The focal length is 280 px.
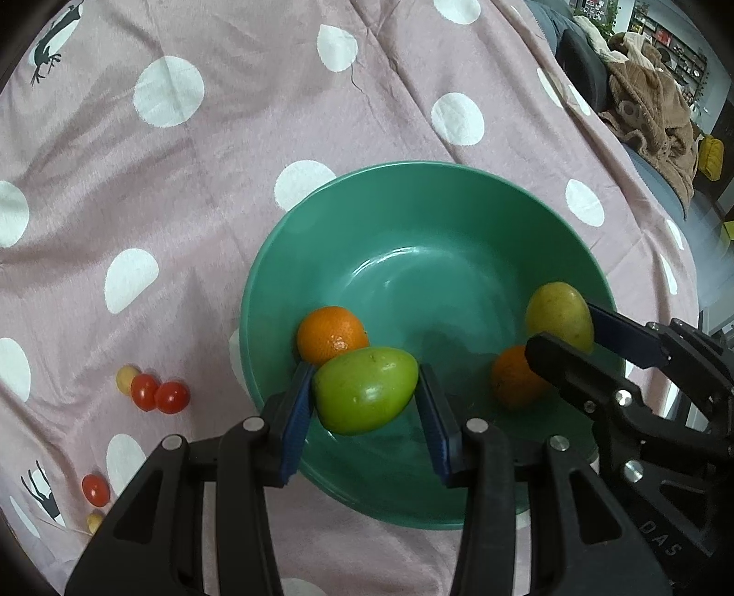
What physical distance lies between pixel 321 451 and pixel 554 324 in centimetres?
11.5

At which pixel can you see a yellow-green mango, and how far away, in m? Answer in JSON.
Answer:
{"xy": [559, 315], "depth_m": 0.100}

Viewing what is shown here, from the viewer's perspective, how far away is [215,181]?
0.768ft

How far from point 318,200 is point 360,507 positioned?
0.158 metres

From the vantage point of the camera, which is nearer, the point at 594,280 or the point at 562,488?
the point at 562,488

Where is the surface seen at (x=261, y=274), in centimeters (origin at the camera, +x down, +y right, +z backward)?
(-1.2, -5.2, -13.4)

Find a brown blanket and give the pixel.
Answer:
[653, 108]

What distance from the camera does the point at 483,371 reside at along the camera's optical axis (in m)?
0.184

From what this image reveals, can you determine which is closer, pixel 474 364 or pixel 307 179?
pixel 474 364

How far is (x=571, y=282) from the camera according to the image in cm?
15.4

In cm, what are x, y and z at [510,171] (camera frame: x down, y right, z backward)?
(-15.1, 17.0, -28.2)

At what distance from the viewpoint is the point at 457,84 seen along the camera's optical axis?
0.258 metres

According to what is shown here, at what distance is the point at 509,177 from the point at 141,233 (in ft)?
1.323

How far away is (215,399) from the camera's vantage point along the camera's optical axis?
0.546 ft

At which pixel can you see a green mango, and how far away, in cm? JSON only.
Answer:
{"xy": [365, 390], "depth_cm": 9.4}

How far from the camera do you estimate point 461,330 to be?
0.199 metres

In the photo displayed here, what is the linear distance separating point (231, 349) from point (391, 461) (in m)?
0.117

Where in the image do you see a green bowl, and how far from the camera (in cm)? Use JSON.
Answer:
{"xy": [460, 219], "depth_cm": 20.4}

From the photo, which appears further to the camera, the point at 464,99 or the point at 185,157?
the point at 464,99

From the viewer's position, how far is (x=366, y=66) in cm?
25.9

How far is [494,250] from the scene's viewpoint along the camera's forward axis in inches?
8.21
